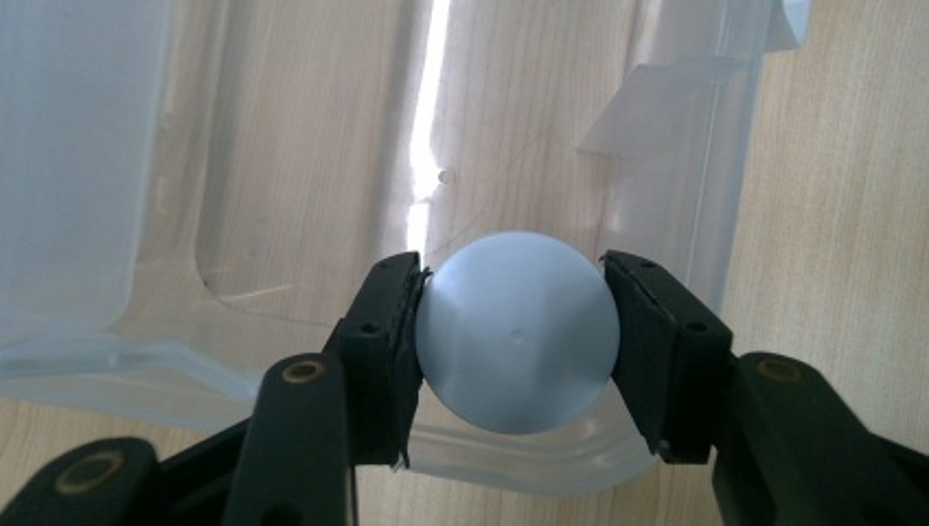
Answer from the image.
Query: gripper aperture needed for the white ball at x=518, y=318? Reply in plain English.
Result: The true width of the white ball at x=518, y=318 is 0.037 metres.
